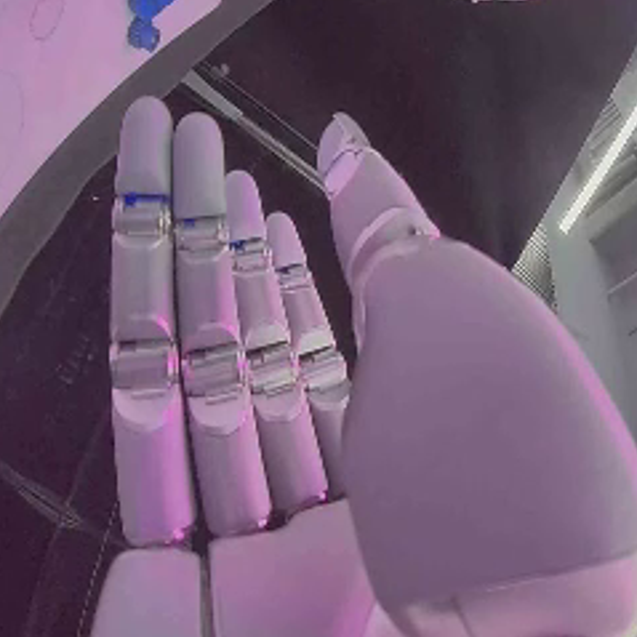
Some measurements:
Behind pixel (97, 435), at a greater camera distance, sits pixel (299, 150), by 24.5 centimeters.
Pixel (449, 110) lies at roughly 98.5 centimeters from the camera.
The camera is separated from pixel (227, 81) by 84.8 centimeters.
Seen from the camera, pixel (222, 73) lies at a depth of 85.3 centimeters.
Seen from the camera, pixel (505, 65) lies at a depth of 90.9 centimeters.
